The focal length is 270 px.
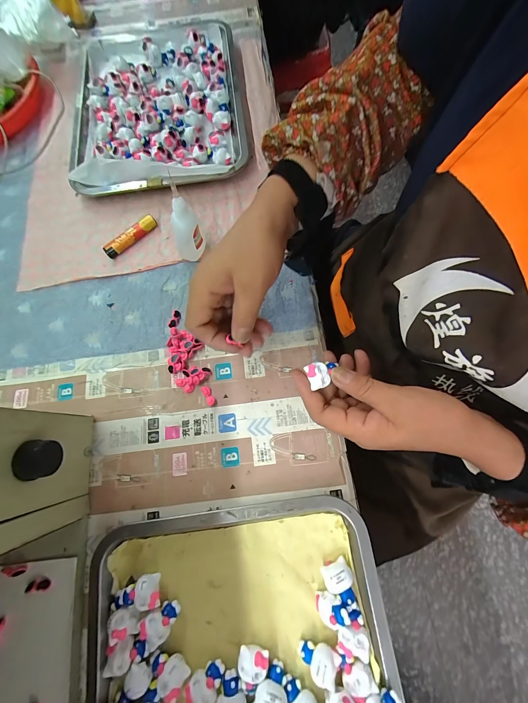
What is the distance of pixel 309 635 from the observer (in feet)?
0.807

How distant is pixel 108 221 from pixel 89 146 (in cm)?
13.4

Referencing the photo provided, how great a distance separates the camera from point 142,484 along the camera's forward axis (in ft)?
0.966

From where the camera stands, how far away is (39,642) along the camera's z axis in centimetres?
24.9

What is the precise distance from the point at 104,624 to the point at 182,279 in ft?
1.200

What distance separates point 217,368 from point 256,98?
0.447 metres

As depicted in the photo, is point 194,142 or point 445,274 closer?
point 445,274

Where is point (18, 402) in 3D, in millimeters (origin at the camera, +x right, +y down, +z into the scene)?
(-295, 62, 327)

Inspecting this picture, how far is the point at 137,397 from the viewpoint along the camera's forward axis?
32.1cm

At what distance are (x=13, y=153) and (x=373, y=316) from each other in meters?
0.608

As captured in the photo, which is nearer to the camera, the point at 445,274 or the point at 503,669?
the point at 445,274

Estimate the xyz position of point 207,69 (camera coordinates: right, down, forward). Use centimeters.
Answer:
(-8.8, -43.6, 42.1)

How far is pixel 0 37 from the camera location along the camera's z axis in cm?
42.2

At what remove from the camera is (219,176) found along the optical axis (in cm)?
38.1

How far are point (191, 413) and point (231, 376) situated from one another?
62 millimetres

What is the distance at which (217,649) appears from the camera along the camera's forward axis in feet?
0.817

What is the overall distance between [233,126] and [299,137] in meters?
0.258

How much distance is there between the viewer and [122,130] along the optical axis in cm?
41.1

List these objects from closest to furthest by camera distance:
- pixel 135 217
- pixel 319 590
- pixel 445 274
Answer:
1. pixel 445 274
2. pixel 319 590
3. pixel 135 217

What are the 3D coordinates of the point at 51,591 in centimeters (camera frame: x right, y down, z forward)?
(-20.2, 22.9, 25.9)

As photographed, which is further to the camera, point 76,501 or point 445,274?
point 76,501

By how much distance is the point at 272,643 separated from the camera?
0.249m

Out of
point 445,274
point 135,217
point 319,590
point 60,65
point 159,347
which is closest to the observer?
point 445,274
